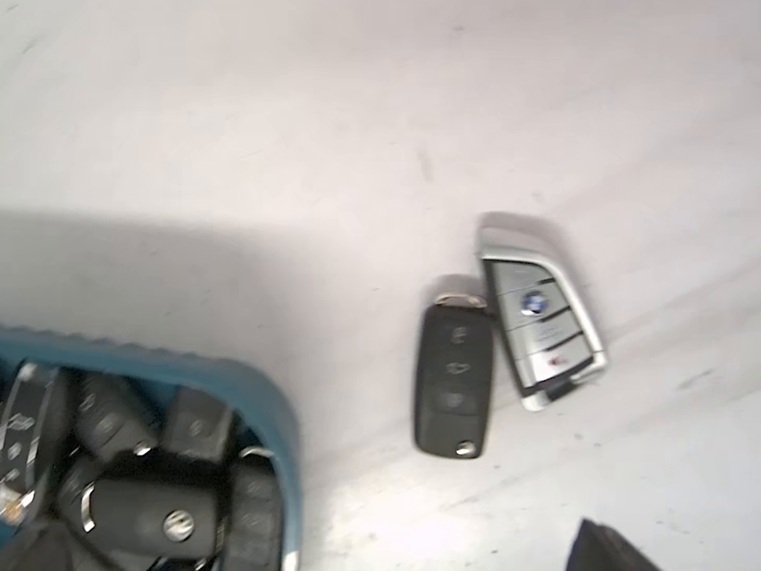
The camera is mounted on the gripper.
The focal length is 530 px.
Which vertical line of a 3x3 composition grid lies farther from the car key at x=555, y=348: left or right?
Left.
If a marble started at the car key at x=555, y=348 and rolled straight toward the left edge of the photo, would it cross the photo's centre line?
Yes.
